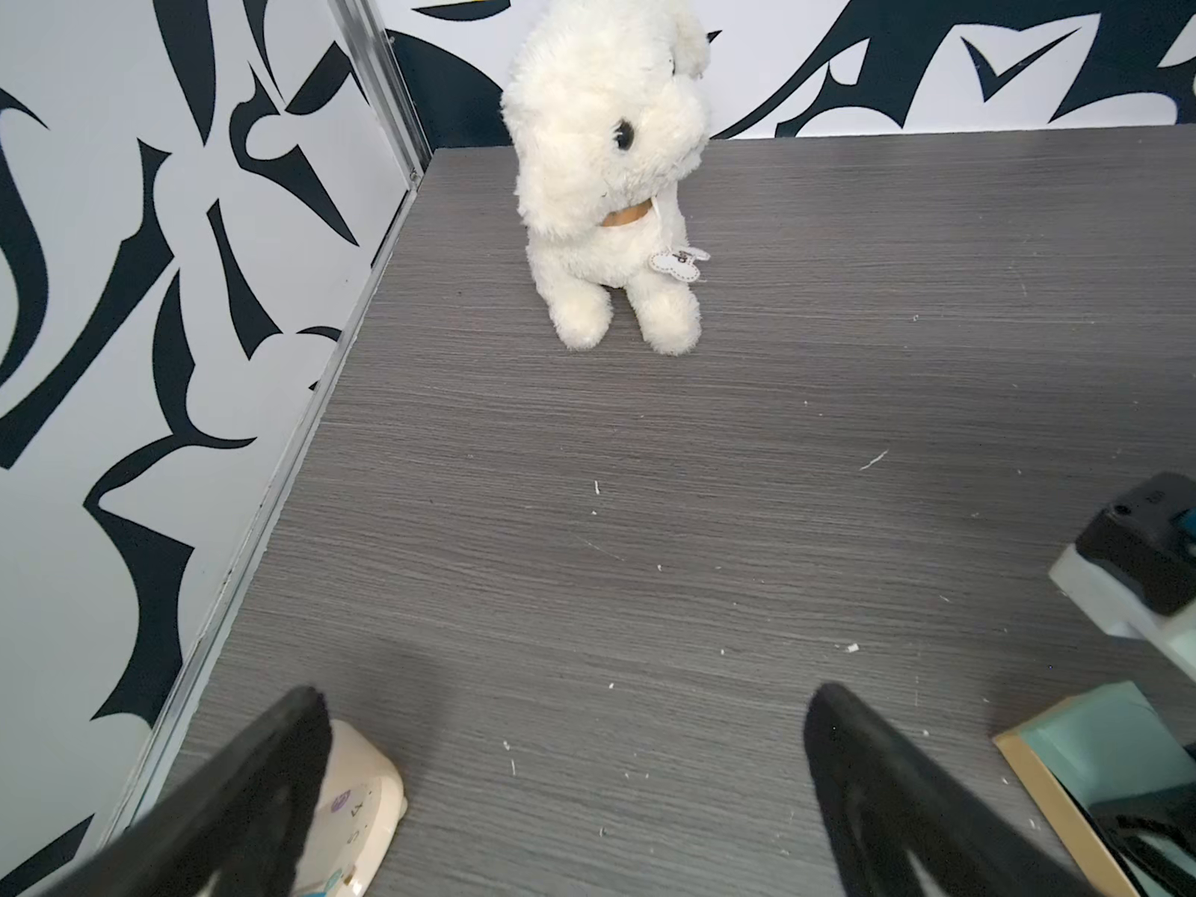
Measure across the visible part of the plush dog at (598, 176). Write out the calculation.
Real span: about 9.7 cm
Opposite edges: (518, 176), (683, 177)
Span in pixels = sqrt((683 - 518)^2 + (177 - 176)^2) = 165 px
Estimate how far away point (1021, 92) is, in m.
0.468
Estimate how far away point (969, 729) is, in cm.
26.1
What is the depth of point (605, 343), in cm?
42.1
